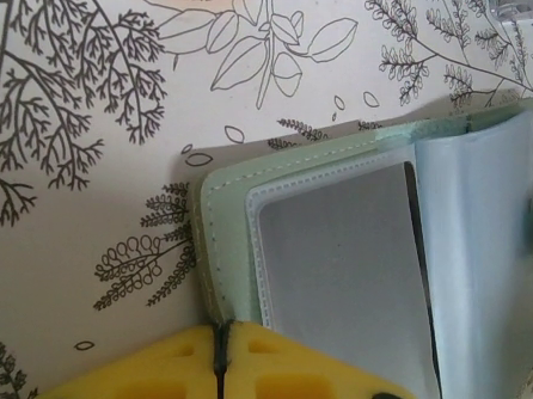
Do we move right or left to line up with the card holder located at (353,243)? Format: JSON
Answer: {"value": "right"}
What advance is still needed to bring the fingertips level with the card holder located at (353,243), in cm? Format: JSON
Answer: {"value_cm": 2.3}
